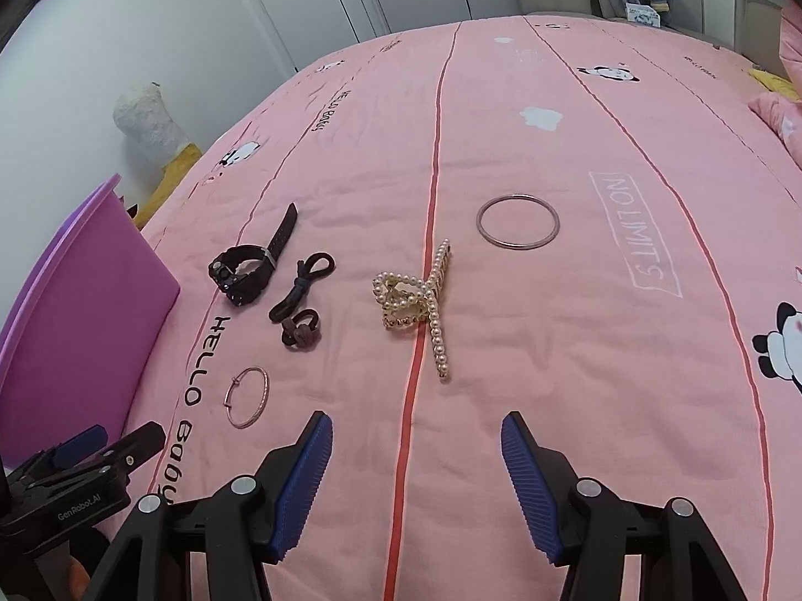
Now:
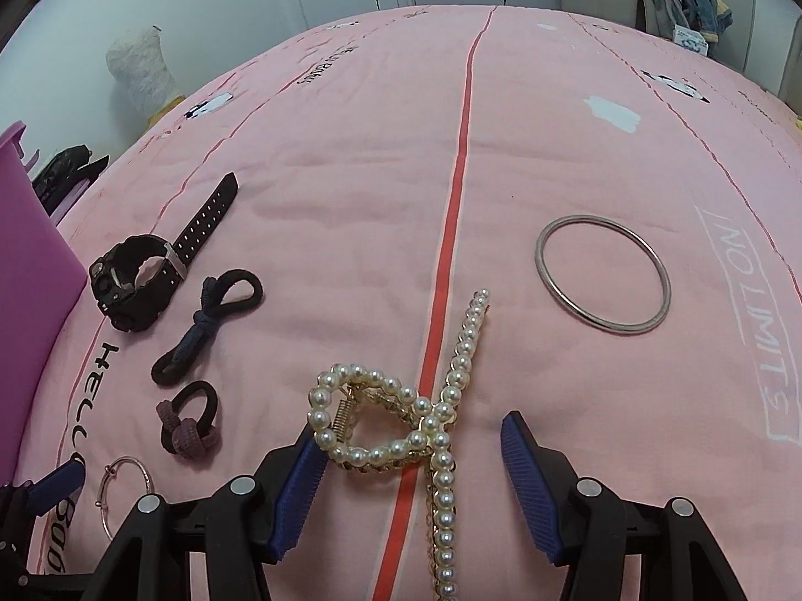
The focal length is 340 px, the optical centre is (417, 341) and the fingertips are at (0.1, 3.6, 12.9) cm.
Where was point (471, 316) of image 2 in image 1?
[440, 249]
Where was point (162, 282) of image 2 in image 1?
[265, 268]
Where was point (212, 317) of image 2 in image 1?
[306, 279]
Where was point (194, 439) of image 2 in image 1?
[307, 331]
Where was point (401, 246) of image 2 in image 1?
[406, 230]
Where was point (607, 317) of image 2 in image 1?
[517, 242]
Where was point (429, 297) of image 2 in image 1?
[423, 250]
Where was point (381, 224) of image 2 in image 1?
[394, 221]
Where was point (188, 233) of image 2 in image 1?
[275, 241]
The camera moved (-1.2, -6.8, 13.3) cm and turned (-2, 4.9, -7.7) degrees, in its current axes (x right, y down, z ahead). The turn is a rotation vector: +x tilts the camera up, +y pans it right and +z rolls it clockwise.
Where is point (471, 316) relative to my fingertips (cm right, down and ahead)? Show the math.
Same point in image 1: (440, 249)
Lens distortion: small
Without the rotation = (440, 249) rotated by (2, -4.9, 7.7) degrees = (424, 239)
Parallax in y = 239 − 316 = -77 px
Pixels from centre = 239 − 341 = -102 px
Depth = (focal length × move down − pixels from centre × move ahead) / parallax = (340 × (-6.8) − (-102) × 13.3) / (-77) = (-2312 − (-1356.6)) / (-77) = -955.4 / (-77) = 12.4 cm
Right of the camera = (x − centre x) × depth / focal length = (471 − 417) × 12.4 / 340 = 2.0 cm
Down from the camera = (y − centre y) × depth / focal length = (316 − 341) × 12.4 / 340 = -0.9 cm
Offset = (right, down, depth) − fingertips = (2.0, -0.9, 12.4) − (0.1, 3.6, 12.9) = (1.9, -4.5, -0.5) cm
Is that point where the fingertips would close? no
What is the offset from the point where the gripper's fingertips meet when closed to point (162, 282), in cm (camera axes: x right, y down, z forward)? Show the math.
Same point in image 1: (265, 268)
Lens distortion: too large to triangulate
Estimated depth ≈ 16.2 cm
Right of the camera ≈ -15.5 cm
Down from the camera ≈ -3.6 cm
Offset = (right, down, depth) − fingertips = (-15.5, -3.6, 16.2) − (0.1, 3.6, 12.9) = (-15.6, -7.2, 3.3) cm
Is that point where the fingertips would close? no
